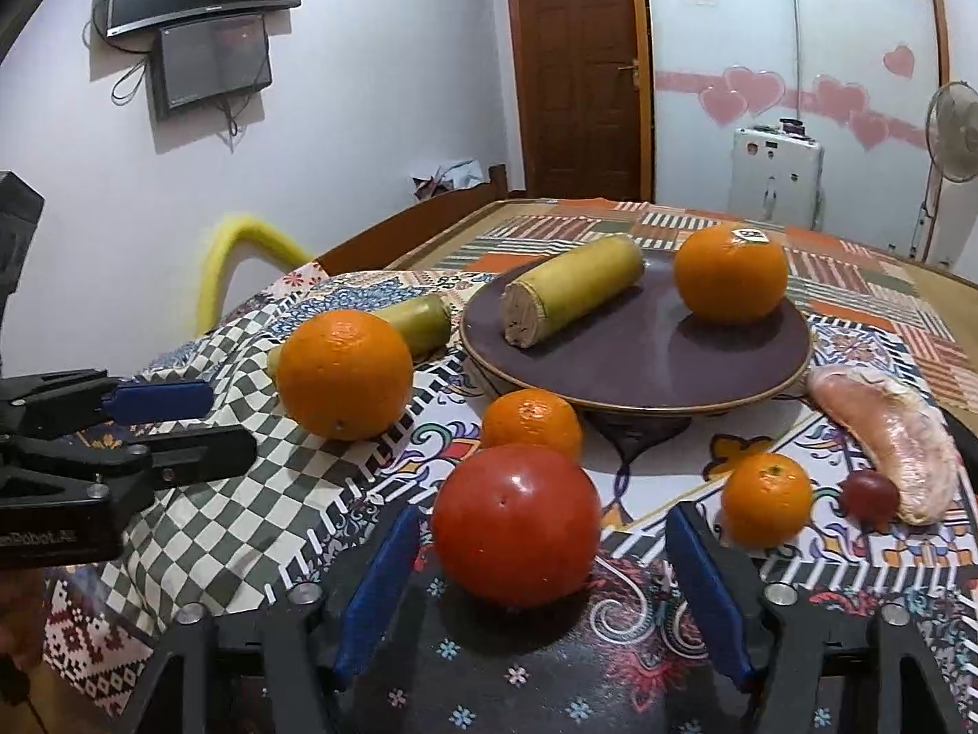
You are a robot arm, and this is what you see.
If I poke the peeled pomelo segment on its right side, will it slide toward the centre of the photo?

yes

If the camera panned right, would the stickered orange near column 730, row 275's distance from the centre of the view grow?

no

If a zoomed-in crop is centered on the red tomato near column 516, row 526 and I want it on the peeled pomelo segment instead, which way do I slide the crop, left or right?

right

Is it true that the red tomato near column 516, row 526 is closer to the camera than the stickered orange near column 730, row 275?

yes

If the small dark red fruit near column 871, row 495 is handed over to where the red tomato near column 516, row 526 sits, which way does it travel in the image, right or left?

left

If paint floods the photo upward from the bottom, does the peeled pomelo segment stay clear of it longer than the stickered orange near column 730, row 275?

no

